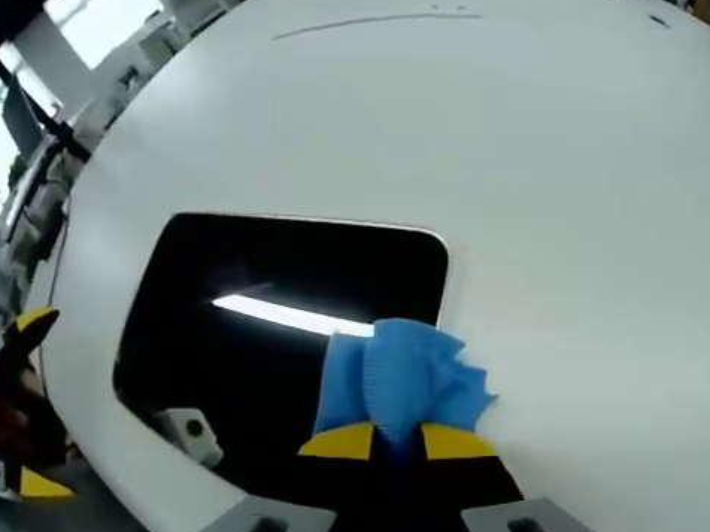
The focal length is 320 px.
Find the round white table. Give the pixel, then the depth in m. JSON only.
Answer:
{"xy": [588, 173], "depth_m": 0.149}

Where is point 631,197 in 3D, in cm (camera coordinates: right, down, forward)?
(16.8, -4.6, 13.4)

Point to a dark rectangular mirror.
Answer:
(260,315)

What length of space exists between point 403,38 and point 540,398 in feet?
1.135

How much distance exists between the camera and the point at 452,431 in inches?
3.58

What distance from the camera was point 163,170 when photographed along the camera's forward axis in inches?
11.26

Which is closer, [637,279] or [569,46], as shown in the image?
[637,279]

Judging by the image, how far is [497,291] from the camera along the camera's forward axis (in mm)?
139

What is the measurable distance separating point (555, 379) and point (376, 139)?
0.596 ft

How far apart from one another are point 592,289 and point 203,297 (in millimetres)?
224

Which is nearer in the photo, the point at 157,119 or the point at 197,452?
the point at 197,452

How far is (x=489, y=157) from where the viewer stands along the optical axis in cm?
17.3

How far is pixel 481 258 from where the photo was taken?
149 mm

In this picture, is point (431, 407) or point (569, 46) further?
point (569, 46)

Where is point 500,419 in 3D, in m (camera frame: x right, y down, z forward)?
(0.063, 0.067, 0.115)

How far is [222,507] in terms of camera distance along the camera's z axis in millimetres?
129

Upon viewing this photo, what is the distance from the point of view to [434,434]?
0.091 meters

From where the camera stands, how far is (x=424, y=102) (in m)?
0.210

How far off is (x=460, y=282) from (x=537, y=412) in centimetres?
7.3

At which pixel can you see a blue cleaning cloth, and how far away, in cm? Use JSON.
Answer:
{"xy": [400, 379], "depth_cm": 10.7}
